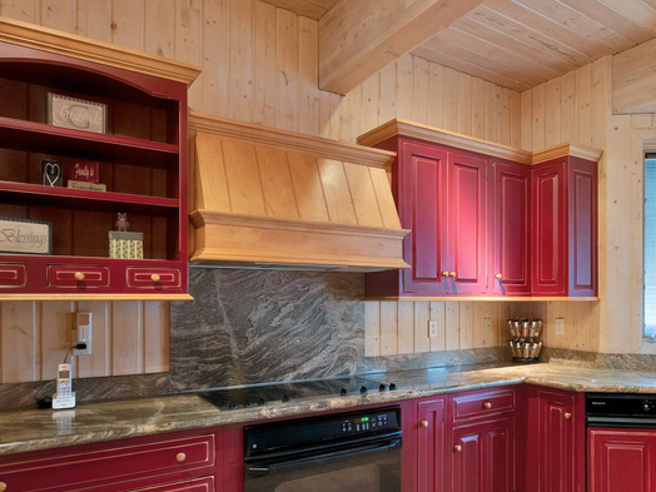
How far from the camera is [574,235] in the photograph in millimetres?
3188

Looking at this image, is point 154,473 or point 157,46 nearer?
point 154,473

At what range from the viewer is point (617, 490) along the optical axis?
250cm

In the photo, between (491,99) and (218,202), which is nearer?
(218,202)

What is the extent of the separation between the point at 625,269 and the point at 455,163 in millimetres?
1323

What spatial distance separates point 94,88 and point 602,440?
292cm

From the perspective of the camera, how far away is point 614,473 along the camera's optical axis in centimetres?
251

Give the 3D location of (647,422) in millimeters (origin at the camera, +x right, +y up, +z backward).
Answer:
(1669, -920, -2477)

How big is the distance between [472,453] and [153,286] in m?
1.82

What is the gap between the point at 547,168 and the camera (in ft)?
10.9

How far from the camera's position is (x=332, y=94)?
10.6 ft

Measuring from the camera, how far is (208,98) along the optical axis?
9.50 feet

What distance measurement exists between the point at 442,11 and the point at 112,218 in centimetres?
170

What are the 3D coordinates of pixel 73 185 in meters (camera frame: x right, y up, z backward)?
(-0.99, 0.22, -2.42)

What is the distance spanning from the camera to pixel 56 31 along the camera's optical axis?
2.25m

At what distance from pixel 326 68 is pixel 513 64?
1.34 meters

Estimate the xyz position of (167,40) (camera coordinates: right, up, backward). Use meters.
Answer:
(-0.73, 0.96, -2.85)

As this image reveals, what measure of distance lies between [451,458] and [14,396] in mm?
1998

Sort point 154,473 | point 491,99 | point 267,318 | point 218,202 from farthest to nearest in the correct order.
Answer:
point 491,99 → point 267,318 → point 218,202 → point 154,473

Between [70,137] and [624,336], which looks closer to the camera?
[70,137]

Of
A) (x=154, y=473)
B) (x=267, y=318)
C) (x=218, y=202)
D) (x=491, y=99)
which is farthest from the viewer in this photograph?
(x=491, y=99)

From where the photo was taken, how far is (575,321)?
3.41m

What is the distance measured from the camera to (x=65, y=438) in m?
1.94
